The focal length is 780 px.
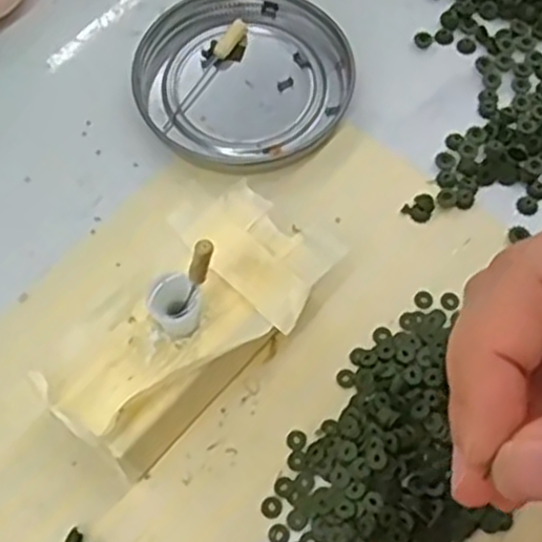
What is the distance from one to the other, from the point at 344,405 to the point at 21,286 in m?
0.113

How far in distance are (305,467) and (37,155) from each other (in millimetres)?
145

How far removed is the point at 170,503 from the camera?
231mm

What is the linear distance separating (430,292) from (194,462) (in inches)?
3.63

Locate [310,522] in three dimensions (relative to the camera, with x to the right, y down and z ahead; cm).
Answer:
(1.1, 7.2, 22.7)

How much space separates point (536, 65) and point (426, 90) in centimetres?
4.3

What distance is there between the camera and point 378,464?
0.228 metres

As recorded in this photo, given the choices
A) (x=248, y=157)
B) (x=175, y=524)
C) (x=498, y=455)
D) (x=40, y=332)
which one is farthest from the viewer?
(x=248, y=157)

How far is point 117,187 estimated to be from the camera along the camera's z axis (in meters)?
0.274

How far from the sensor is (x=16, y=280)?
0.261 metres

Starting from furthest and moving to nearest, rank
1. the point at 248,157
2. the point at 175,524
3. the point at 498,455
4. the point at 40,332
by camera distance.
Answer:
1. the point at 248,157
2. the point at 40,332
3. the point at 175,524
4. the point at 498,455

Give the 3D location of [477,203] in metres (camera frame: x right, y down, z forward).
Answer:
(0.072, -0.023, 0.268)

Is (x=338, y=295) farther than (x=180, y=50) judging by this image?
No

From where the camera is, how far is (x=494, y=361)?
0.161 metres

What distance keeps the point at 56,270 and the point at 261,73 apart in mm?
106

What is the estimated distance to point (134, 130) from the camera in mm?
284

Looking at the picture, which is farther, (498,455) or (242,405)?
(242,405)

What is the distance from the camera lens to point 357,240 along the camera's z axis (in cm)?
26.3

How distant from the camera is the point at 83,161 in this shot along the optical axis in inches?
10.97

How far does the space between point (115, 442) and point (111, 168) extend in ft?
0.357

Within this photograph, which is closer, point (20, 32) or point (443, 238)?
point (443, 238)

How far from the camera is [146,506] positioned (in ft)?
0.755

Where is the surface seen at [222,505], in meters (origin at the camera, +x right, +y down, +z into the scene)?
(-0.014, 0.068, 0.231)
